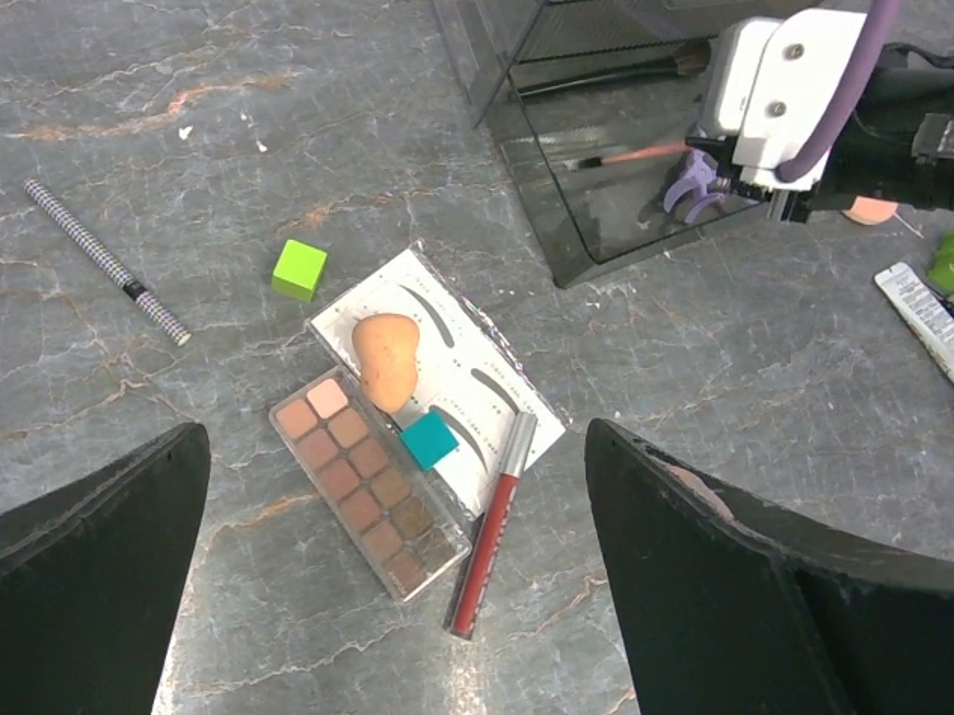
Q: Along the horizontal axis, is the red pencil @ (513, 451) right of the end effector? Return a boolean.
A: true
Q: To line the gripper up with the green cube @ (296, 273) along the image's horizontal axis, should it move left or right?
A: left
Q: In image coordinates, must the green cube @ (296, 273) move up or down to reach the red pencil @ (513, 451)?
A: down
